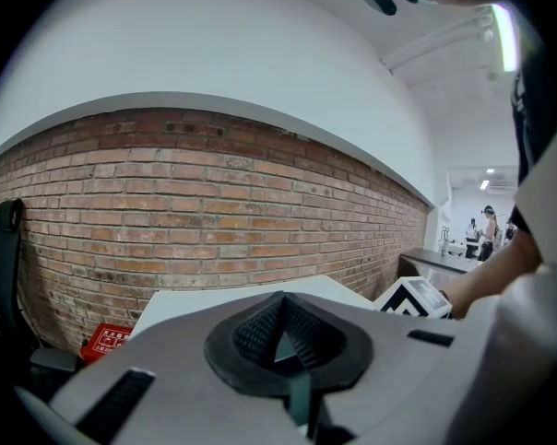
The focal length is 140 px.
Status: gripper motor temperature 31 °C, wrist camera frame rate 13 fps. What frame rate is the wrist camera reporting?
13 fps
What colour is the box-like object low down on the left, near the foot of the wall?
It is red with some white markings.
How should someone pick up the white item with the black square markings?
Grip it gently by its sides, keeping the markings uncovered
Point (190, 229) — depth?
approximately 0.463 m
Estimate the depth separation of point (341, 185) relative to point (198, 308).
approximately 0.341 m
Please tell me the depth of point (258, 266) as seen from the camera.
approximately 0.579 m
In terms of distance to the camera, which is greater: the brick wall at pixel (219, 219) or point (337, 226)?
point (337, 226)
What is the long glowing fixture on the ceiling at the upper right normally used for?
Lighting the room
